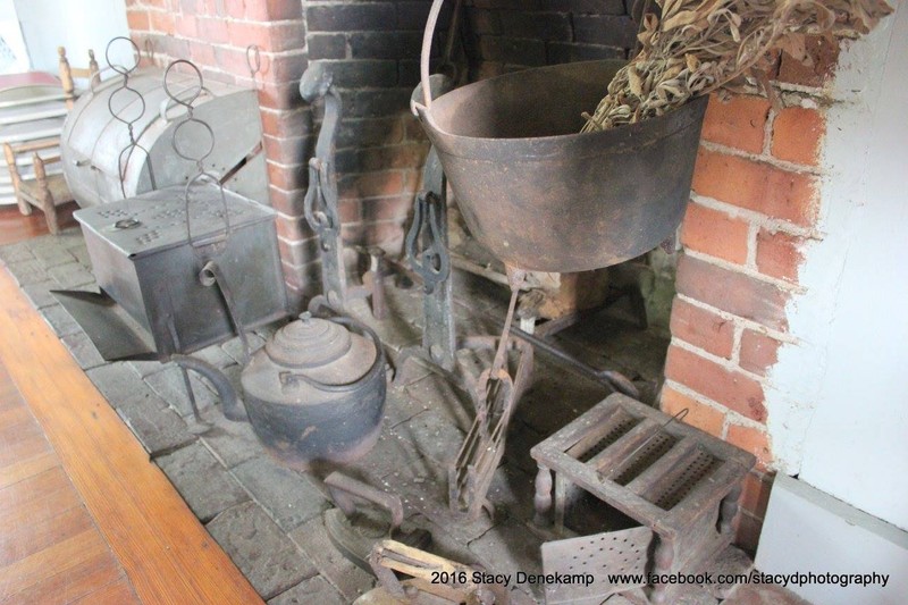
What's the depth of the kettle lid near column 309, row 343 in this frame? Round it. Tell me briefly.
5 feet, roughly.

how far away is the cast iron kettle from the camera in this shot
Round it. Answer in a sentence.
I'd say 5 feet.

The tin box lid near column 170, row 218 or pixel column 789, row 219: which one is farther away from the camera? Answer in a sentence.
I'd go with the tin box lid near column 170, row 218.

Quick one: depth of the metal tin box near column 178, row 258? Round it. Tell me briefly.
5 feet.

Depth estimate for pixel column 678, row 101, please. Round it. Answer in a sentence.
It's roughly 4 feet from the lens.

How far into the scene is pixel column 467, row 109, counting from the camera? Round it. Answer in a sentence.
Pixel column 467, row 109 sits about 4 feet away.

i need the depth for pixel column 725, row 358
Round it. Tell me briefly.
About 4 feet from the camera.

